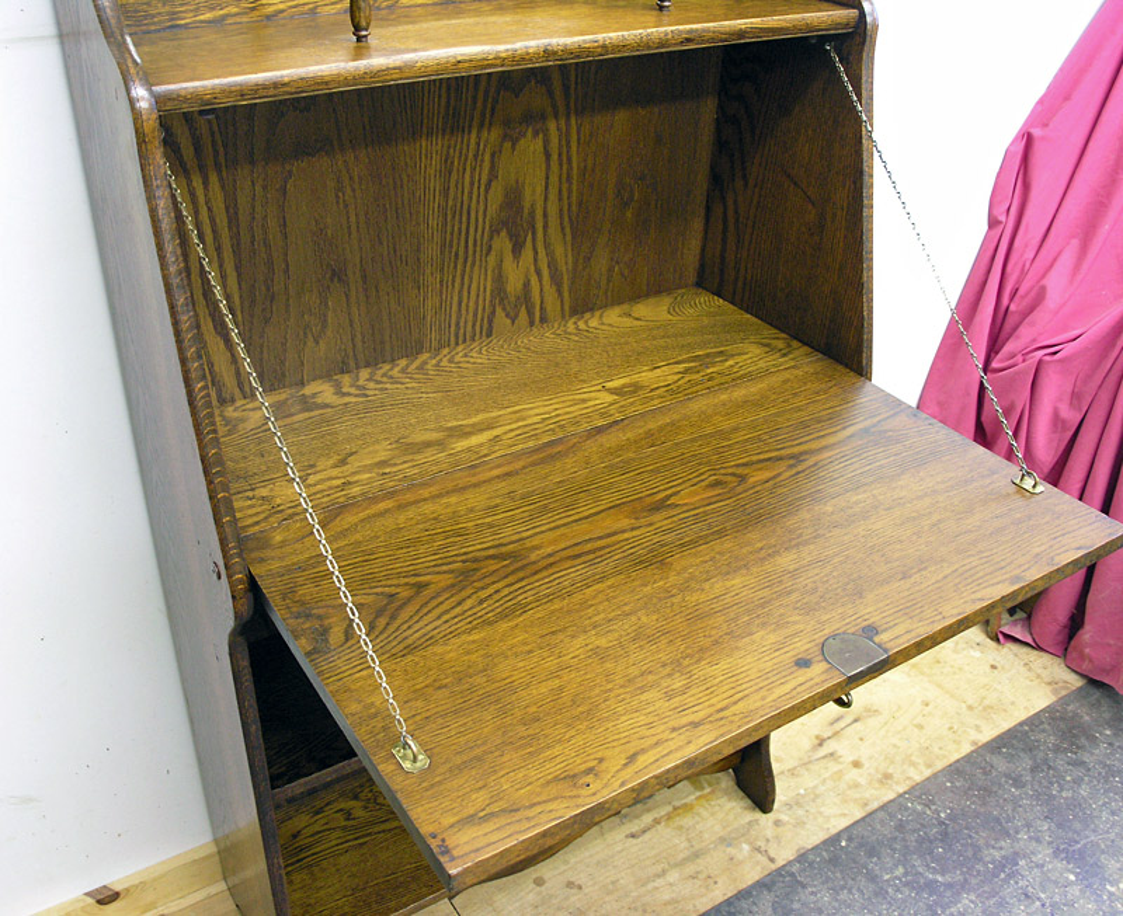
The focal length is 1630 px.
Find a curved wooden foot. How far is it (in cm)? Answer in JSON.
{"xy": [757, 775], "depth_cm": 193.0}
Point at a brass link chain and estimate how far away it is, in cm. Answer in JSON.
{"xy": [333, 566], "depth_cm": 121.5}
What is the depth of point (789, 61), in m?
1.56
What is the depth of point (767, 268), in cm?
166.2
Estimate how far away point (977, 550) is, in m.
1.37
